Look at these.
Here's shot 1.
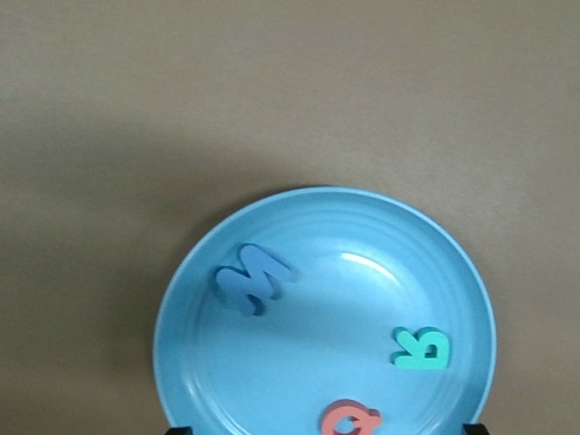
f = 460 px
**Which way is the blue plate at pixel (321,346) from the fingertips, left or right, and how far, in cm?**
left 1 centimeter

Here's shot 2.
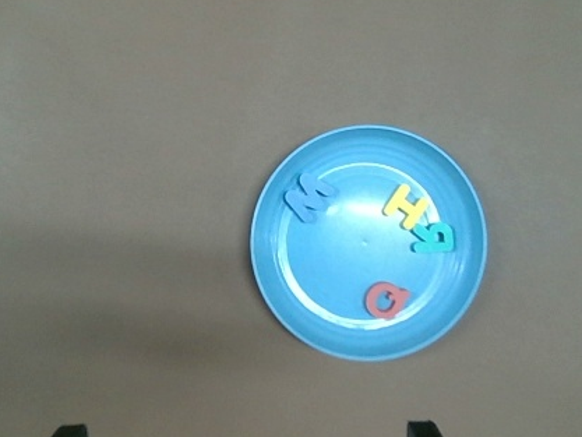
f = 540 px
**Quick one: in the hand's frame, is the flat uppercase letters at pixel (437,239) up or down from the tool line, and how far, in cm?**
up 2 centimeters

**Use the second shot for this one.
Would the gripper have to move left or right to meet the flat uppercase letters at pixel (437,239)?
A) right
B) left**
A)

